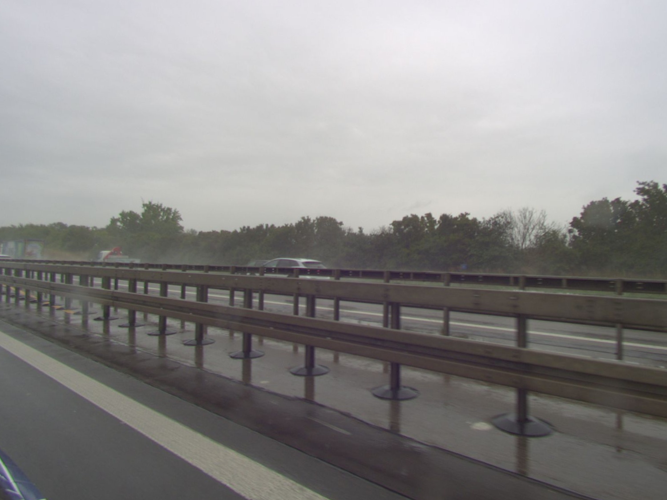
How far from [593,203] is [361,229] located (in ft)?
58.2

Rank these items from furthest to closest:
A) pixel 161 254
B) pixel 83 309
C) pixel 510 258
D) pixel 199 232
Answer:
pixel 161 254, pixel 199 232, pixel 510 258, pixel 83 309

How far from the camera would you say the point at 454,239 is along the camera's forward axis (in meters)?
30.6

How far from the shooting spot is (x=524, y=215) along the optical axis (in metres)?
28.9

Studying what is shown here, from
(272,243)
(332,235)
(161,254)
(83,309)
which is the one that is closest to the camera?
(83,309)

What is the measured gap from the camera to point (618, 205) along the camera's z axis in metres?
25.4

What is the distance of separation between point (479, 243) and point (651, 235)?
968 cm

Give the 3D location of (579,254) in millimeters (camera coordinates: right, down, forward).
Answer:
(14231, 267, 25079)

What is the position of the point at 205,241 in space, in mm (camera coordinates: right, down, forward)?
(-15576, -1062, 54925)

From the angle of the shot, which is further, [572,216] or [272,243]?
[272,243]

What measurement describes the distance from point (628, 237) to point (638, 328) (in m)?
26.4

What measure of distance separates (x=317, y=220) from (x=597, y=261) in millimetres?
25780

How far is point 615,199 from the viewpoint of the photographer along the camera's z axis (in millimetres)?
25688

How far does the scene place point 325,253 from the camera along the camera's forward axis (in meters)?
39.5

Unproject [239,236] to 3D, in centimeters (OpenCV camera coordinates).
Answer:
(-1039, -144, 4980)

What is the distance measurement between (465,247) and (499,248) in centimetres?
252

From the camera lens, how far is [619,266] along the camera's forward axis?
24120mm

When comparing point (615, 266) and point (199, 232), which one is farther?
point (199, 232)

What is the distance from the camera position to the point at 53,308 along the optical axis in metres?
12.0

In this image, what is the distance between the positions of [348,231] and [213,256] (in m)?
20.7

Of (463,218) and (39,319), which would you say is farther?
(463,218)

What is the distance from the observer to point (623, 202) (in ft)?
85.9

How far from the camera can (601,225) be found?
1039 inches
